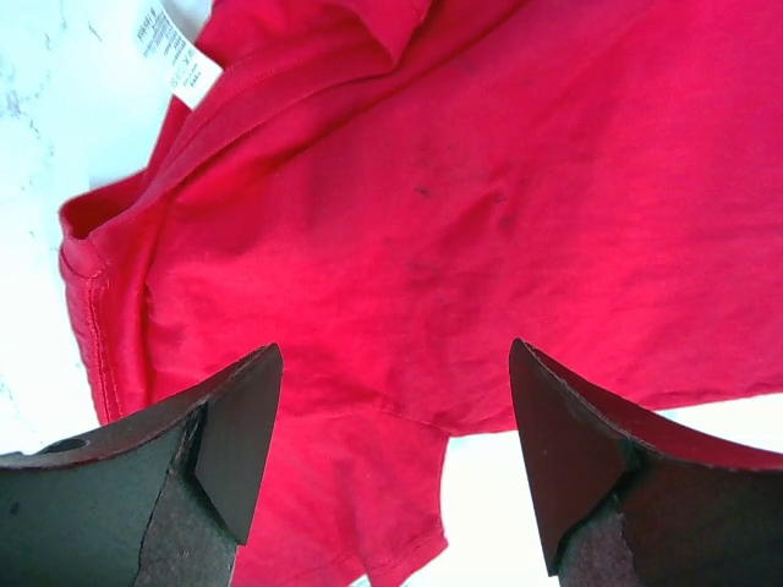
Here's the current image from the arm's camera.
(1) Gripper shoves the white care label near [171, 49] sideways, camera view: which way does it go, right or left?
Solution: Left.
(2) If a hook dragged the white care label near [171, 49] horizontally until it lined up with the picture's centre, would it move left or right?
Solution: Right.
